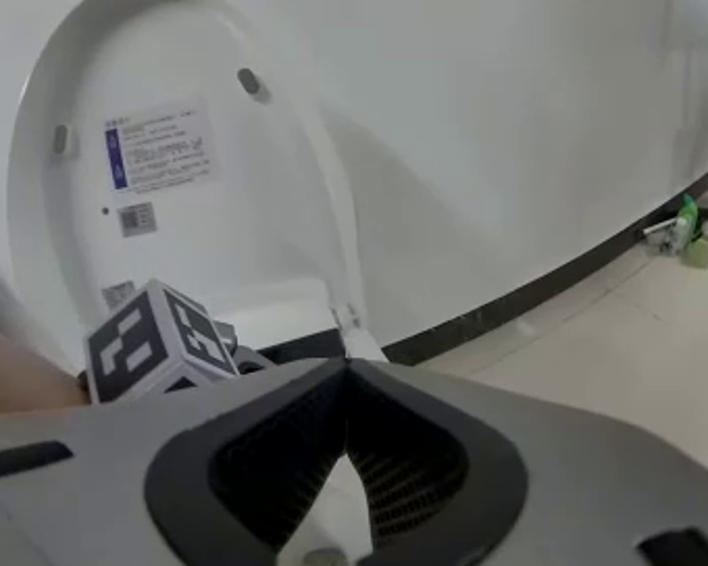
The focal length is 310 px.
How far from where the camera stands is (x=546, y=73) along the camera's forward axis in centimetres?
59.7

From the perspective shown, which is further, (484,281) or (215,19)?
(484,281)

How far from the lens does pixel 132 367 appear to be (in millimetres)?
161

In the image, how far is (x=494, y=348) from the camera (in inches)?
37.38

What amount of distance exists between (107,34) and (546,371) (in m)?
1.17

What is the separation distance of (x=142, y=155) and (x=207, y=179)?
0.09 m

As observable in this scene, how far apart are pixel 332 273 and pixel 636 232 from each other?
1.29 m

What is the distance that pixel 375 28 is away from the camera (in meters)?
0.46

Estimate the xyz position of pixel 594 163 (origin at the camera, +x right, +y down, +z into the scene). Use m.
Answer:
(0.746, -0.320, 0.780)

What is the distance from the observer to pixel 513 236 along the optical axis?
2.665 feet

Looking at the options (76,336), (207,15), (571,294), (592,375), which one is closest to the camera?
(207,15)

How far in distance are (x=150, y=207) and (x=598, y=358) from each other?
109.2cm

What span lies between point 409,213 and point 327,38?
0.40 m

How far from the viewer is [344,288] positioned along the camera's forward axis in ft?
1.44

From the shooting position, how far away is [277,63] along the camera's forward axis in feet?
1.02

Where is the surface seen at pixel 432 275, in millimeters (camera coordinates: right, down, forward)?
(195, -14, 790)

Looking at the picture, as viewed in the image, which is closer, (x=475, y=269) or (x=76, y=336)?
(x=76, y=336)

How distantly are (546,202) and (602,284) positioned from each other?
18.26 inches

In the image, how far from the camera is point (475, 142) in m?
0.64

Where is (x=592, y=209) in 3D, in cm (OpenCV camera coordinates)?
(77.7, -19.5, 86.7)

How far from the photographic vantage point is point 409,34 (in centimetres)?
48.0

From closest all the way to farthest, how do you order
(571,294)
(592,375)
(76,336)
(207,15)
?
(207,15) < (76,336) < (592,375) < (571,294)

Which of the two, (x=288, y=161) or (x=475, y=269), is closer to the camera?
(x=288, y=161)
